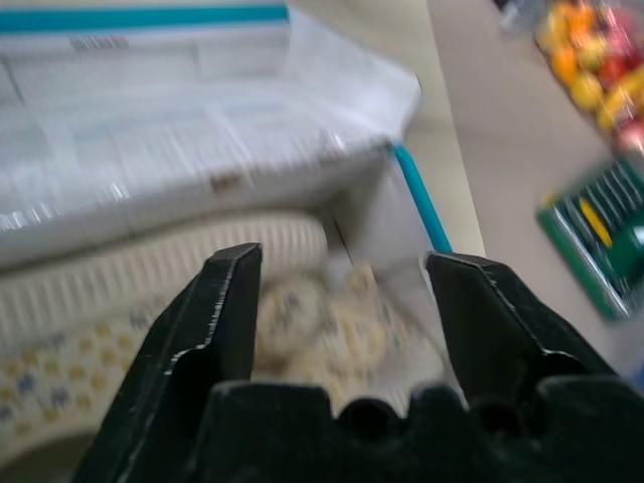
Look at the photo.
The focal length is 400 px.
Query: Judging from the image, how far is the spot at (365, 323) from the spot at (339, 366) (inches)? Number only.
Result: 0.9
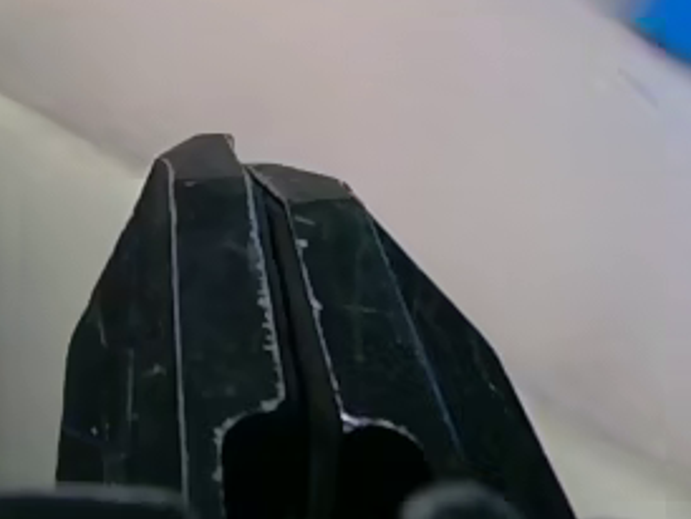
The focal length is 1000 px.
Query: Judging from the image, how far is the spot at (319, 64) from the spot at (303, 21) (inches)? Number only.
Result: 0.5
